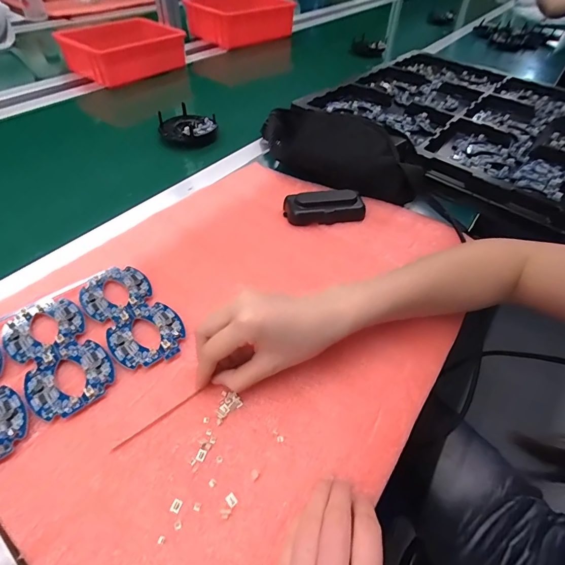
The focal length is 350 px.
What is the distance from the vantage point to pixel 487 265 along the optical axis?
33.3 centimetres

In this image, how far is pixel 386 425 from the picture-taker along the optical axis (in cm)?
29.8

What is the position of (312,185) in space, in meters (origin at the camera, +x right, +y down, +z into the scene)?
(0.045, -0.145, 0.522)

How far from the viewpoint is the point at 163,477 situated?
0.855ft

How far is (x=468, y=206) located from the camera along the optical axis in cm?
53.4

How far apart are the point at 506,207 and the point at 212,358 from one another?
0.479m

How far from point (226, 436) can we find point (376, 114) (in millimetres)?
672

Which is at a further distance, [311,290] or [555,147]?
[555,147]

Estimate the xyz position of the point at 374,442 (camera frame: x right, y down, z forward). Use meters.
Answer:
(0.076, 0.132, 0.288)

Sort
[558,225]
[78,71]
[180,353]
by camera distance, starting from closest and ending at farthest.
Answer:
1. [180,353]
2. [558,225]
3. [78,71]

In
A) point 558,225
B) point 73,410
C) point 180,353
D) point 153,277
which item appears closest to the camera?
point 73,410

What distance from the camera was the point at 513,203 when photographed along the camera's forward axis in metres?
0.502

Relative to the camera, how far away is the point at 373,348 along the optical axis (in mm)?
346

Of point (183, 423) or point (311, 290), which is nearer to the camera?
point (183, 423)

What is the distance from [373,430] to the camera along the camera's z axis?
294mm

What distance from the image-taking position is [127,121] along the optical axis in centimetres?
98.3

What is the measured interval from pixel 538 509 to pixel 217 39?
1.269 metres

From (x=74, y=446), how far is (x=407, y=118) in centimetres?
73.0

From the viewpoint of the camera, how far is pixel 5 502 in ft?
0.809

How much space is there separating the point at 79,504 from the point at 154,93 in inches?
39.86

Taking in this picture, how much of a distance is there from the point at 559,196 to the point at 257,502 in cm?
59.1

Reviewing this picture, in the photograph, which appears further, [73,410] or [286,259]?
[286,259]

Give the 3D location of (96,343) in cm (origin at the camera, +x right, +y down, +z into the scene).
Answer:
(-17.3, 5.7, 32.4)
